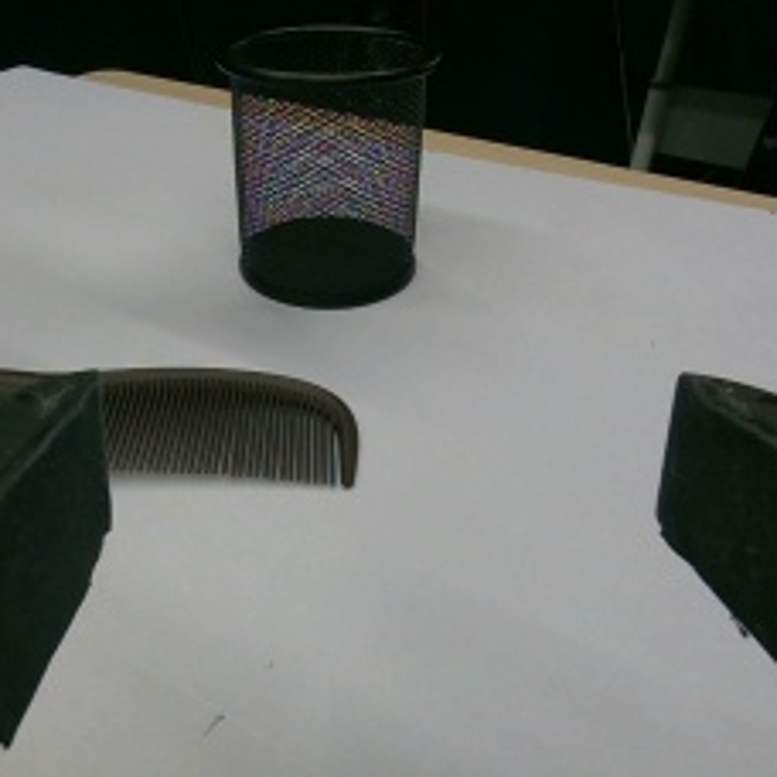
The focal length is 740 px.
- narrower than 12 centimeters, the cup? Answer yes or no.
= yes
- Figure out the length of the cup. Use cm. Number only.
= 12.7
